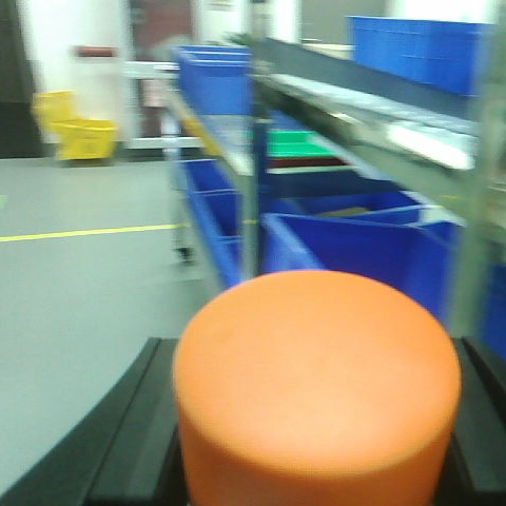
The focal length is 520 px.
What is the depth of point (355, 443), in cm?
7.4
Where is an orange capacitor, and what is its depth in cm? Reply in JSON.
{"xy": [315, 369], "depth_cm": 8.2}
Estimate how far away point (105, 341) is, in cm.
196.0
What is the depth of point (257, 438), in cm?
7.4
